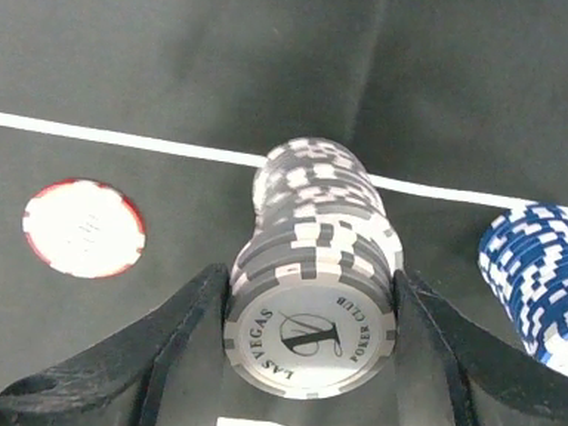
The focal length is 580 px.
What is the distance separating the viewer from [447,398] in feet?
0.269

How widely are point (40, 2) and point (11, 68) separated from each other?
0.024 m

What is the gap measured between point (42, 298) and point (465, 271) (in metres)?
0.166

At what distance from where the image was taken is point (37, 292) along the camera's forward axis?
23.1cm

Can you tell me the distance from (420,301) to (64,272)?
0.156 m

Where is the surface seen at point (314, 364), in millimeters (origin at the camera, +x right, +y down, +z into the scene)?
(7, 35, 135)

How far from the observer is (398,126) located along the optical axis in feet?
0.642

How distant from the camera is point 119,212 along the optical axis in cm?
20.9

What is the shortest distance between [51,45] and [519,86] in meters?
0.150

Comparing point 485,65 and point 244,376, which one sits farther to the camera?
point 485,65

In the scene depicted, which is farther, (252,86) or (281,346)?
(252,86)

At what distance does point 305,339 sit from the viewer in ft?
0.432

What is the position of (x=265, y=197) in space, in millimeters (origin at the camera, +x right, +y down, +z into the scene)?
(-5, -5, 175)

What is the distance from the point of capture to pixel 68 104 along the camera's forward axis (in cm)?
19.2

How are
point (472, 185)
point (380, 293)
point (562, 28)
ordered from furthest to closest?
point (472, 185) > point (562, 28) > point (380, 293)

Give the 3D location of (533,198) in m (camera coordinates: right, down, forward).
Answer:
(0.093, -0.005, 0.210)

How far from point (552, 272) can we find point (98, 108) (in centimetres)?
15.6

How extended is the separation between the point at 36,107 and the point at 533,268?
170 millimetres

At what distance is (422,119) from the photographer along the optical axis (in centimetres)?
19.5

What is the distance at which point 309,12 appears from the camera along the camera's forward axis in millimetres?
177

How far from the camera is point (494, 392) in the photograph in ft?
0.225

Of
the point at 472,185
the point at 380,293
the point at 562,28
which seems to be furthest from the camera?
the point at 472,185

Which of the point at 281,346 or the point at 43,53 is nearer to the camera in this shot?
the point at 281,346
